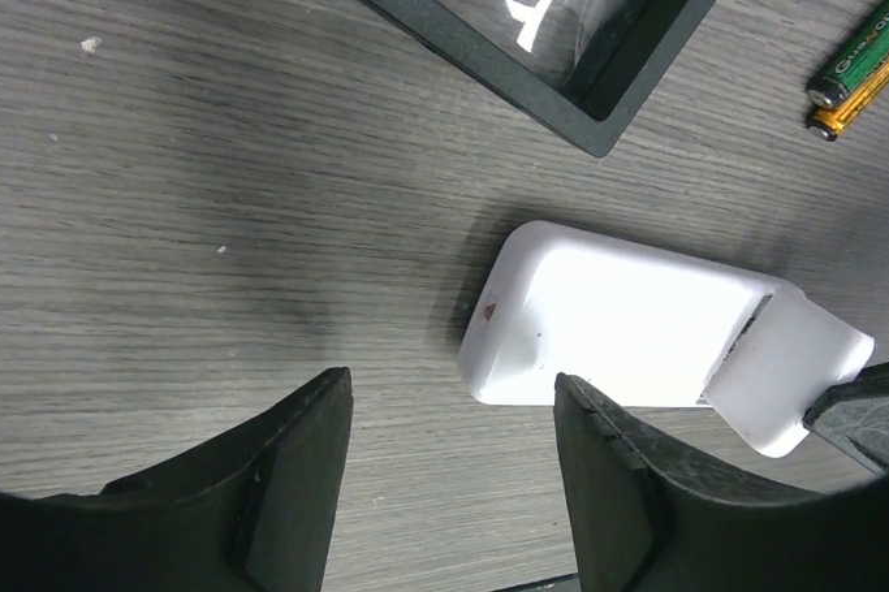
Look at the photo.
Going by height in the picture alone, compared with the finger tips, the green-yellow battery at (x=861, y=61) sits higher.
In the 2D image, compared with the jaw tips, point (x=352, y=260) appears higher.
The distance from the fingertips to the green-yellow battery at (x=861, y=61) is 14.6 cm.
